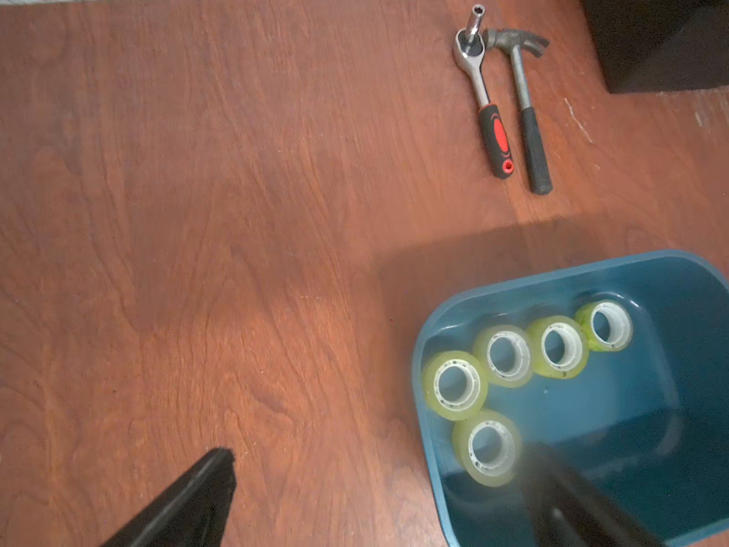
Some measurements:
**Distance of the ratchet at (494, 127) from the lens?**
Close to 286 millimeters.

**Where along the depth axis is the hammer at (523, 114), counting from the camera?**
299 millimeters.

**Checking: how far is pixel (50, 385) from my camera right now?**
240 millimeters.

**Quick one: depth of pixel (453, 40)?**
Its depth is about 325 millimeters.

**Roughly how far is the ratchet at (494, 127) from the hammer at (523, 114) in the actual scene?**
They're about 42 millimeters apart.

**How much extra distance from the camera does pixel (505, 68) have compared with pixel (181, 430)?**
Pixel (505, 68) is farther by 82 millimeters.

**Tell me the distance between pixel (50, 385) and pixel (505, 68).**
roughly 481 millimeters

